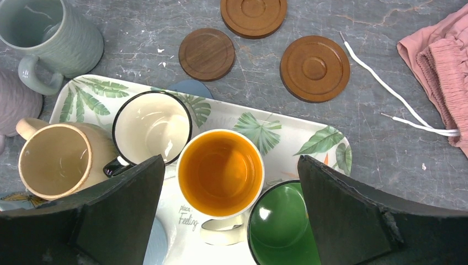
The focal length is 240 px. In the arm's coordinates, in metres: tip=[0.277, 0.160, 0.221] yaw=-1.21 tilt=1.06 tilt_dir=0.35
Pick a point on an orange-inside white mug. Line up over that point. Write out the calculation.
Orange-inside white mug: pixel (221, 182)
Going straight down, the gripper lands at: (231, 169)
Offset right in the image ~ -0.015 m
Offset up in the image ~ -0.019 m
Image right, in the arm's axes = (cos(yaw), sin(yaw)) = (cos(-1.21), sin(-1.21)) = (0.353, -0.936)
Image up, in the arm's axes = (-sin(yaw), cos(yaw)) = (0.936, 0.353)
Move = offset right * image right + offset up * image up = -0.015 * (0.353, -0.936) + (-0.019) * (0.936, 0.353) = (-0.023, 0.007) m
New position = tip + move = (0.277, 0.160) + (-0.023, 0.007) = (0.254, 0.167) m
Length of the move = sqrt((-0.023)**2 + 0.007**2) = 0.024 m
Lined up before moving (within 0.02 m)? 0.024 >= 0.02, so no
